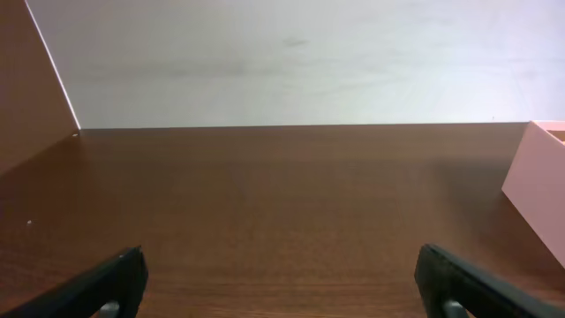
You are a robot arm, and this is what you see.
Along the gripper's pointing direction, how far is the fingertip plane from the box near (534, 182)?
21.4 cm from the fingertips.
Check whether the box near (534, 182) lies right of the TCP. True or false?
true
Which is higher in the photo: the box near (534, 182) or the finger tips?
In the photo, the box near (534, 182) appears higher than the finger tips.
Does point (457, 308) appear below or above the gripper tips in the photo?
Point (457, 308) appears below the gripper tips in the photo.
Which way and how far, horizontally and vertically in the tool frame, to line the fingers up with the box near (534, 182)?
You'd move 29.3 cm right and 9.7 cm down.
